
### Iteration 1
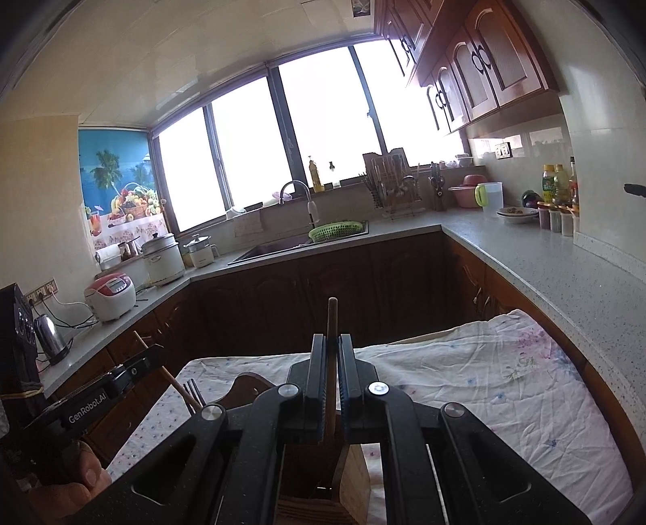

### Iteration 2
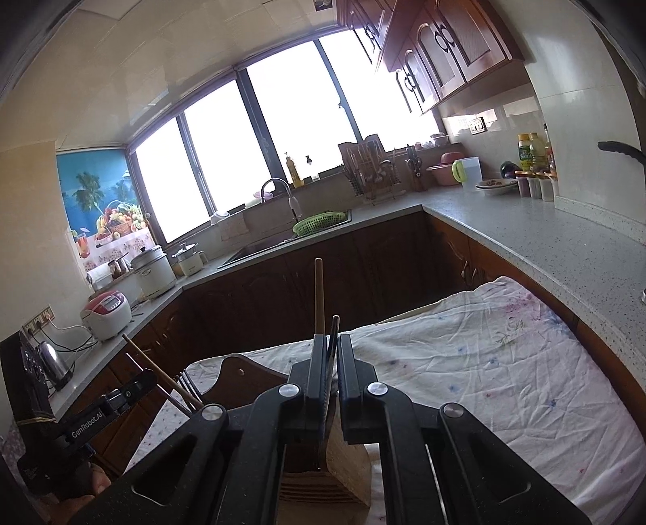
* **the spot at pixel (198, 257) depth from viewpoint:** 5 feet.
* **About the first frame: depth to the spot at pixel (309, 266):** 4 feet.
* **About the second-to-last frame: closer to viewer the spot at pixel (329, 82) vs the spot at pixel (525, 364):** The spot at pixel (525, 364).
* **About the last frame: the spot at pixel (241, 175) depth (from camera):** 6 feet.
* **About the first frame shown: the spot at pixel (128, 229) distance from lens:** 5 feet.
